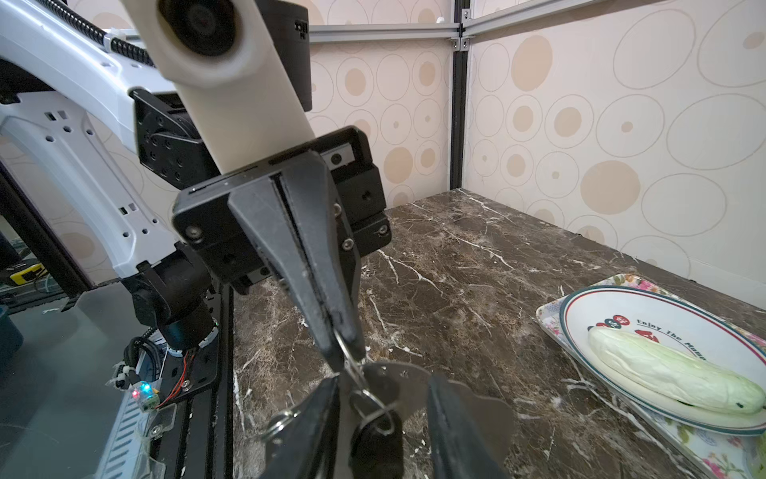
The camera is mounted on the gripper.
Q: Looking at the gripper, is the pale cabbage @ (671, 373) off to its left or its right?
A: right
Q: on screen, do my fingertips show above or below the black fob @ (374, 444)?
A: above
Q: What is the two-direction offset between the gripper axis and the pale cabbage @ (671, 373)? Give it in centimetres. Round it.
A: 29 centimetres to the right, 15 centimetres down
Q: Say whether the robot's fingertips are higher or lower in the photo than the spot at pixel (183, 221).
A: lower
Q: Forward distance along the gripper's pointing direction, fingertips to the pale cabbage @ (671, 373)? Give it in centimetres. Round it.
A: 13 centimetres
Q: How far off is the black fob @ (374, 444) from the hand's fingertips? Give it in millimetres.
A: 15 millimetres
